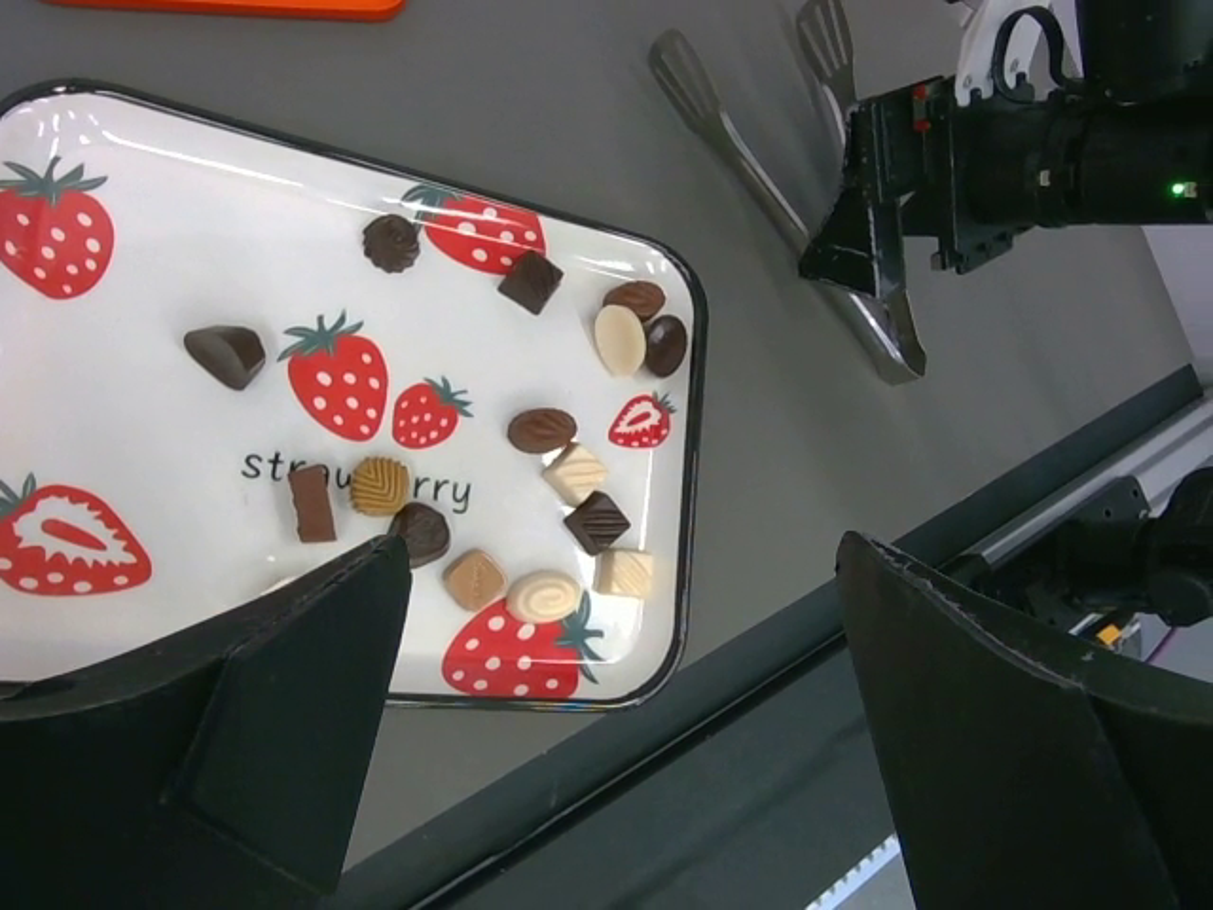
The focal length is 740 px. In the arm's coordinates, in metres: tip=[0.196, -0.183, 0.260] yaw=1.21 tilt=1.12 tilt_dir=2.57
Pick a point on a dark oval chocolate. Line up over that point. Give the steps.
Dark oval chocolate: pixel (664, 332)
Spot straight below the gripper: (431, 586)
Gap right in the picture ≈ 0.119 m
Gap up in the picture ≈ 0.142 m
Picture right, in the arm's axes = (cos(yaw), sin(yaw)) = (cos(1.21), sin(1.21)) = (0.353, 0.936)
Picture up, in the arm's axes = (-sin(yaw), cos(yaw)) = (-0.936, 0.353)
Move = gap right * picture right + gap up * picture up = 0.119 * (0.353, 0.936) + 0.142 * (-0.936, 0.353) = (-0.091, 0.162) m
Goal = tip + move = (0.196, -0.183) + (-0.091, 0.162) = (0.105, -0.021) m
Distance to move = sqrt((-0.091)^2 + 0.162^2) = 0.186 m
Already lined up (within 0.02 m)? 0.186 >= 0.02, so no
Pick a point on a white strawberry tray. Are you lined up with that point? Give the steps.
White strawberry tray: pixel (175, 218)
Spot straight below the gripper: (431, 586)
Gap right in the picture ≈ -0.129 m
Gap up in the picture ≈ 0.168 m
Picture right, in the arm's axes = (cos(yaw), sin(yaw)) = (cos(1.21), sin(1.21)) = (0.353, 0.936)
Picture up, in the arm's axes = (-sin(yaw), cos(yaw)) = (-0.936, 0.353)
Move = gap right * picture right + gap up * picture up = -0.129 * (0.353, 0.936) + 0.168 * (-0.936, 0.353) = (-0.203, -0.061) m
Goal = tip + move = (0.196, -0.183) + (-0.203, -0.061) = (-0.007, -0.244) m
Distance to move = sqrt((-0.203)^2 + (-0.061)^2) = 0.212 m
Lined up (within 0.02 m)? 0.212 >= 0.02, so no
